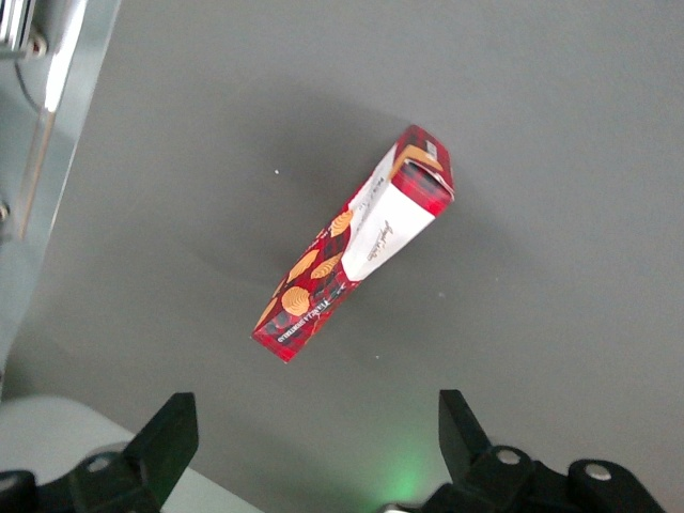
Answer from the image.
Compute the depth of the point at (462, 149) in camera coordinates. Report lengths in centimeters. 35.4 centimeters.
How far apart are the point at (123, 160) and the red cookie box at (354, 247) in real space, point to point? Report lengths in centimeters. 28.0 centimeters.
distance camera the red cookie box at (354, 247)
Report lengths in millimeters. 298 millimeters.
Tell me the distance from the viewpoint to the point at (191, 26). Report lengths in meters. 0.347 meters.
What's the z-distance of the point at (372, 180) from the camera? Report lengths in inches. 13.8 inches.
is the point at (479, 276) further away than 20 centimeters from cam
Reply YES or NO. YES.
